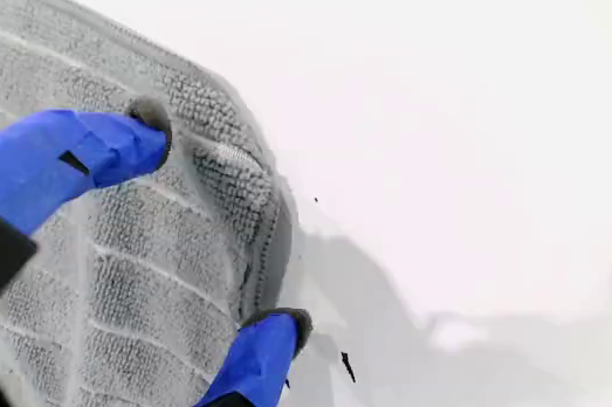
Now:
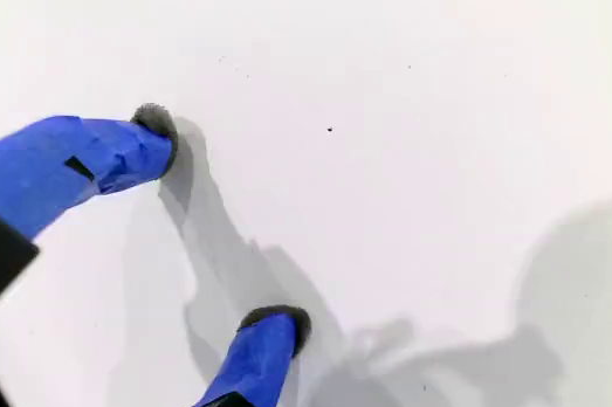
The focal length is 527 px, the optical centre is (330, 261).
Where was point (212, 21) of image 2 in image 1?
out of view
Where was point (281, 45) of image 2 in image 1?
out of view
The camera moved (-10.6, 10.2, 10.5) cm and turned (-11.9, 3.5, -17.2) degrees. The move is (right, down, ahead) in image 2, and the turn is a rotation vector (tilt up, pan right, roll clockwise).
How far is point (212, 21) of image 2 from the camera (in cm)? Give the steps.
Same point in image 1: out of view, so can't triangulate
Depth ≈ 12.4 cm
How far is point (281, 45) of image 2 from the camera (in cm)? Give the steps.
Same point in image 1: out of view, so can't triangulate
Depth ≈ 11.8 cm
